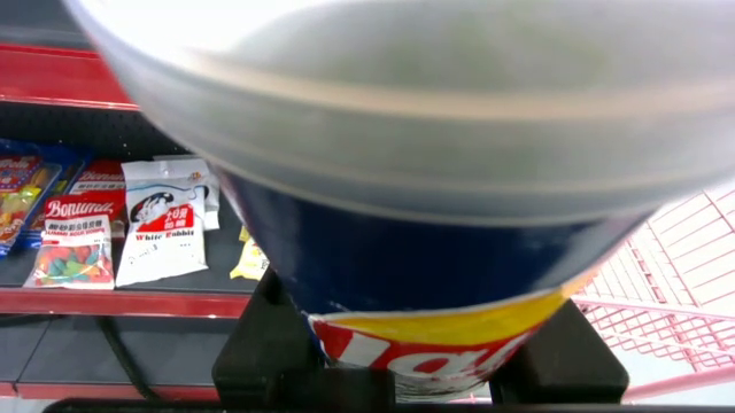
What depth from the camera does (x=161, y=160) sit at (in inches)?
26.59

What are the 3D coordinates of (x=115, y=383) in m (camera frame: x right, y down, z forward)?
(-0.580, 0.407, 0.871)

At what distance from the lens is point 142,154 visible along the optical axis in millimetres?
745

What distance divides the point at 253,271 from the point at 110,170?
0.37m

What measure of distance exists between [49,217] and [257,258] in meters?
0.35

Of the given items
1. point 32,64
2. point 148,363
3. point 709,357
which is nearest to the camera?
point 32,64

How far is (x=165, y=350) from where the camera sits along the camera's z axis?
91.5cm

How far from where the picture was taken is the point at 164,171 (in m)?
0.66

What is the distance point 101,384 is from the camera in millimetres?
869

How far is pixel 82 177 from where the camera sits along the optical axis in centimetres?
70.4

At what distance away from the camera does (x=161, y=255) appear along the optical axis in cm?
60.5

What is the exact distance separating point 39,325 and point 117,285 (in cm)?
54.9

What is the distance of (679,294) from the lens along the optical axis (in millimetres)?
637

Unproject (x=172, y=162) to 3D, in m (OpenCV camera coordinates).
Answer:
(-0.346, -0.083, 0.673)

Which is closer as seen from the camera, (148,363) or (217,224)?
(217,224)

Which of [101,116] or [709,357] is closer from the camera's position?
[709,357]

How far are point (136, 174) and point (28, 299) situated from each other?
0.24m

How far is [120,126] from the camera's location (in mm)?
694

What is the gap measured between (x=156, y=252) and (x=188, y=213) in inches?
3.09

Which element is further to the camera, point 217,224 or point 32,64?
point 217,224

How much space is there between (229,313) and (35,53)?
17.64 inches

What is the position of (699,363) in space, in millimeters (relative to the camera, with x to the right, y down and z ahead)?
(496, 229, 558)

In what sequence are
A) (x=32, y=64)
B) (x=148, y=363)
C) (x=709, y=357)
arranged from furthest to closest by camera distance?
(x=148, y=363) > (x=709, y=357) > (x=32, y=64)
